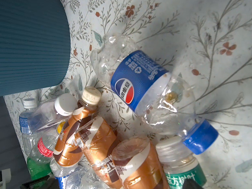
Should you shift left or right to be lined up with the brown-labelled bottle near 141,179?
(a) left
(b) right
=> b
How far apart sideways are the gripper tips and the blue-labelled bottle near 139,80, and in what direction?
=> right by 20 mm
How far must you still advance to be level with the brown-labelled bottle near 141,179?
(a) 45 mm
(b) 253 mm
(c) 142 mm
(d) 80 mm
=> a
Self-check: in my camera frame, up or down to aim at the blue-labelled bottle near 139,80?
(a) up
(b) down
=> a
Forward gap along the tool axis between gripper tips and the blue-labelled bottle near 139,80?
(a) 70 mm
(b) 111 mm
=> a
